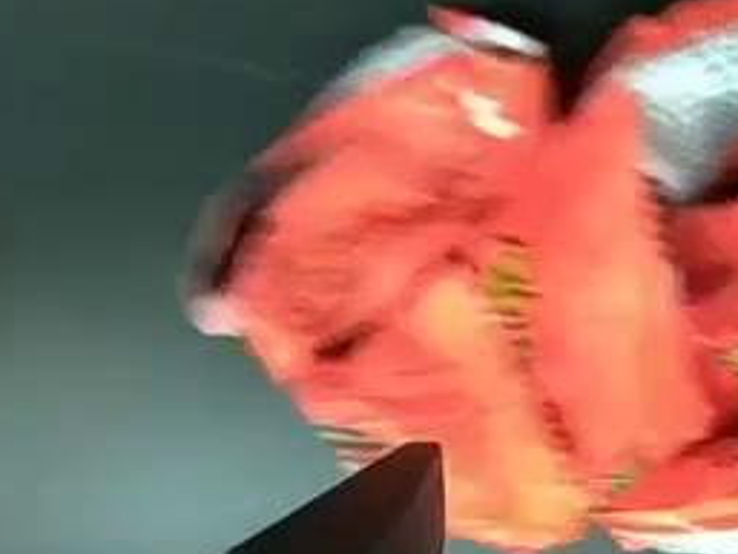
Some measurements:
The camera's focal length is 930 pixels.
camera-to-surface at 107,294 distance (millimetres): 226
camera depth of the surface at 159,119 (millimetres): 197
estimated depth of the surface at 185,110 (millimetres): 194
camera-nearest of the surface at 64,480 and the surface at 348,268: surface at 348,268
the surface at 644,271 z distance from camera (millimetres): 129
